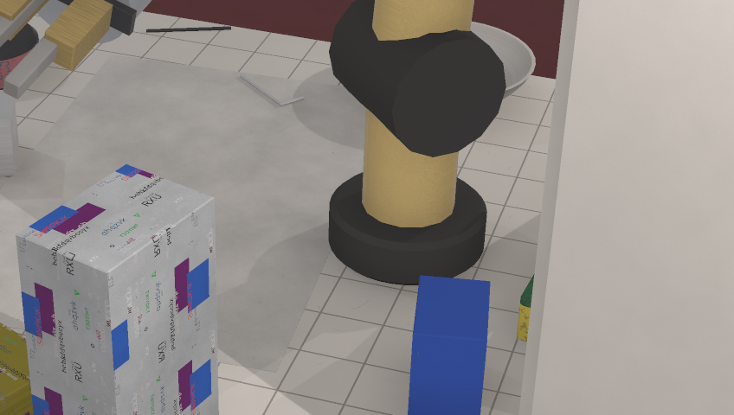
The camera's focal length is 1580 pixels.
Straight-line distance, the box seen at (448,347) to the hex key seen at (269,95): four hundred thirty-eight millimetres.
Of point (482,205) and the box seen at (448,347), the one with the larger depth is point (482,205).
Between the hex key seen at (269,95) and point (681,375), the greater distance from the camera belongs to the hex key seen at (269,95).
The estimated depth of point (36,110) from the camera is one thousand two hundred eighty-seven millimetres.
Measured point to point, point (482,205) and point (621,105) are four hundred fifteen millimetres apart.
